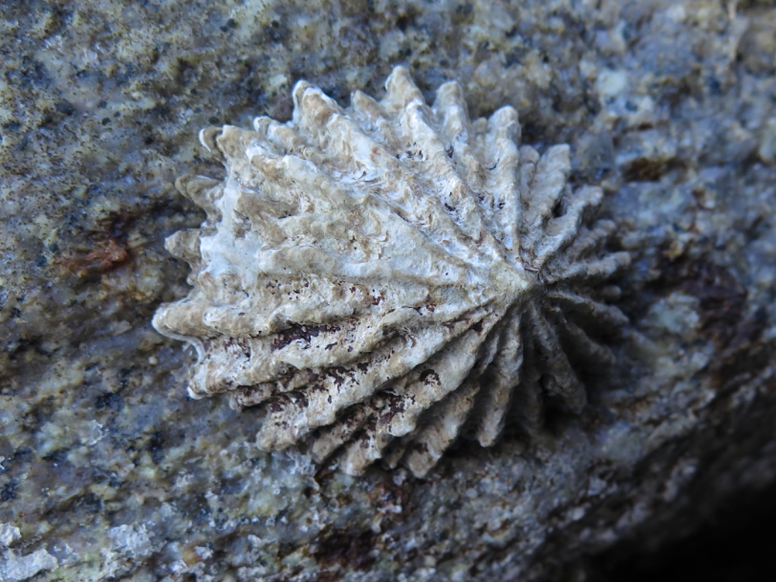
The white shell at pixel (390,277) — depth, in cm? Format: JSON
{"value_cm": 7.1}
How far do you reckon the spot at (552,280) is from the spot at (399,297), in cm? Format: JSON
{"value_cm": 1.1}
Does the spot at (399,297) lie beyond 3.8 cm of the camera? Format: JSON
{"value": true}
